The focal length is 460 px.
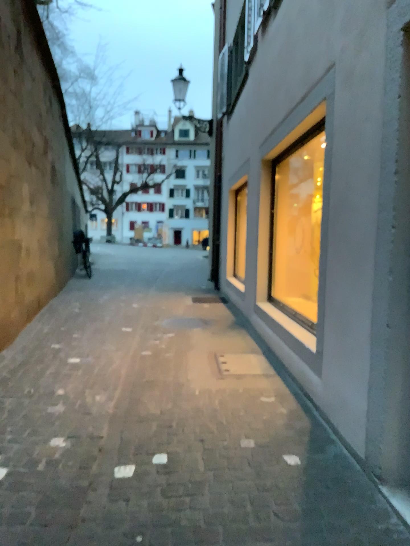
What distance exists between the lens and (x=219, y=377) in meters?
3.70

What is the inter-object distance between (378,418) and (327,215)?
124cm

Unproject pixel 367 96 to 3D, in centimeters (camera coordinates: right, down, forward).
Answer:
(82, -86, 230)

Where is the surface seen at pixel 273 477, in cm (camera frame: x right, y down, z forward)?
(34, 102, 223)

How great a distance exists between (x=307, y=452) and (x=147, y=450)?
0.87 metres

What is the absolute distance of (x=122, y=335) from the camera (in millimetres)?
4902

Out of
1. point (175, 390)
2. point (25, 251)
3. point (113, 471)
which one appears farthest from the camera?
point (25, 251)

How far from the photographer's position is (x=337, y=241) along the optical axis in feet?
8.85

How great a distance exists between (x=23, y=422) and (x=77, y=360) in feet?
4.05

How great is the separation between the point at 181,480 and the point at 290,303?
2664 mm

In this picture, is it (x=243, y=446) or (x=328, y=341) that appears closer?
(x=243, y=446)

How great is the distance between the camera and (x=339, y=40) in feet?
8.76

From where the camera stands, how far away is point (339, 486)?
2150 millimetres

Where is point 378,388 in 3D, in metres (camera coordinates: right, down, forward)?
(0.81, 0.57, 2.15)

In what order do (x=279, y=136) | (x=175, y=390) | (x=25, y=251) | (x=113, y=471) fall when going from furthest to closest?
(x=25, y=251), (x=279, y=136), (x=175, y=390), (x=113, y=471)

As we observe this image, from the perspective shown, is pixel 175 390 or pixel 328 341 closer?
pixel 328 341

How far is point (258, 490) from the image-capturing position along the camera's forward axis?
6.98ft

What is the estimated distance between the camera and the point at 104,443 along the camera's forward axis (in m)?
2.60

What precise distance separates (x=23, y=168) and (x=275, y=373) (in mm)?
3398

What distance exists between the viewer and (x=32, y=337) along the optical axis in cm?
467

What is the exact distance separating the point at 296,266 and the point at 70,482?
2947 millimetres

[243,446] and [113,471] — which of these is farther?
[243,446]

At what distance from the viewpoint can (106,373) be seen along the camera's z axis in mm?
3764
